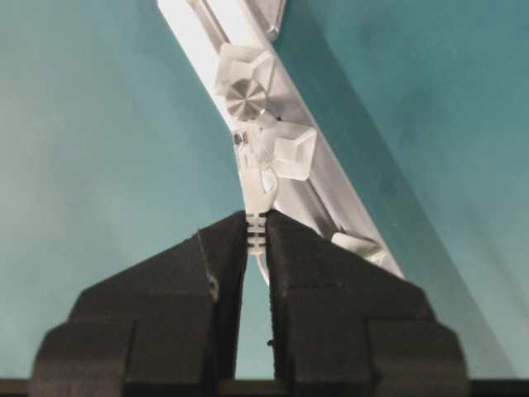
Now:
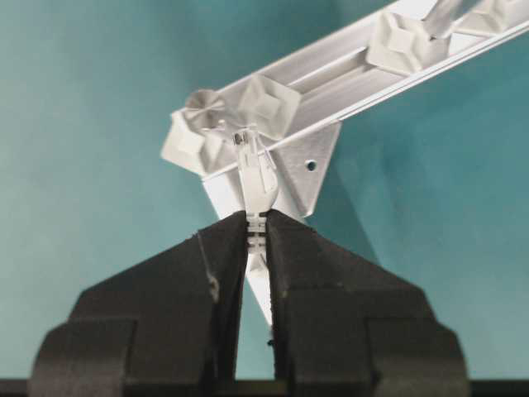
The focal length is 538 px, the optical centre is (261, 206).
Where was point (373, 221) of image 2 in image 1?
[333, 47]
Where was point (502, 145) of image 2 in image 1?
out of view
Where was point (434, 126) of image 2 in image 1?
out of view
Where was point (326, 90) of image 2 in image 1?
out of view
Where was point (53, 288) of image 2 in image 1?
[19, 156]
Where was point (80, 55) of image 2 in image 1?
out of view
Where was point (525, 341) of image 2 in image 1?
[497, 150]
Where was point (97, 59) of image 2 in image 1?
out of view
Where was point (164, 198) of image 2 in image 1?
[119, 49]
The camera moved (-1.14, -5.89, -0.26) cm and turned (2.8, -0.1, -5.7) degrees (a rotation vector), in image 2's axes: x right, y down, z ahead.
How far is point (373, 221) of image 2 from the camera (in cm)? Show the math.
Same point in image 1: (333, 47)
Lens distortion: small
With the camera's turn undone = (333, 47) rotated by (-2.8, 0.1, 5.7) degrees = (347, 83)
Parallax in y = 83 - 221 = -138 px
Pixels from centre = 83 - 206 = -123 px
Depth = (focal length · move down - pixels from centre · move ahead) / parallax = (538 · (-5.89) - (-123) · (-0.26)) / (-138) = (-3168.82 - 31.98) / (-138) = -3200.8 / (-138) = 23.2 cm
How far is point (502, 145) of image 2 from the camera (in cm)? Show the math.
Same point in image 1: out of view, so can't triangulate
Estimated depth ≈ 22.7 cm
